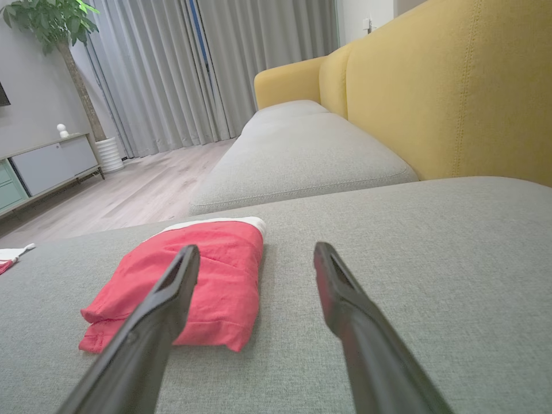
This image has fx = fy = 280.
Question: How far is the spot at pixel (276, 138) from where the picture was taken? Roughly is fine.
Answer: 105 cm from the camera.

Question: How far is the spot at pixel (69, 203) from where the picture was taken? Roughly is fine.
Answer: 229 cm from the camera.

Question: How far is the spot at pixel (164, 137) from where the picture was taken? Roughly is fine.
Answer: 385 cm from the camera.

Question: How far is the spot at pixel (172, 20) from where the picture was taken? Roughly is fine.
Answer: 334 cm from the camera.

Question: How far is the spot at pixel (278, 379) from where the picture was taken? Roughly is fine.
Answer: 19 cm from the camera.

